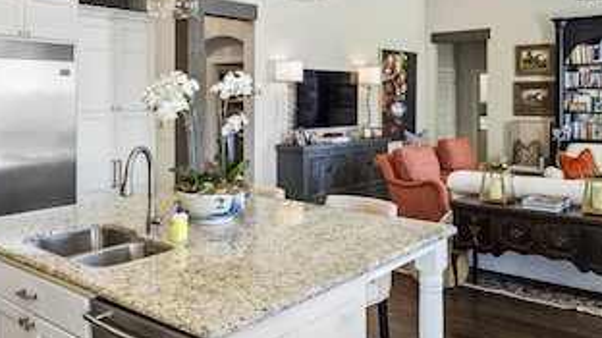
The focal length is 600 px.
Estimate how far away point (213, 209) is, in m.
2.826
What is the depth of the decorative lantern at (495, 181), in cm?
448.0
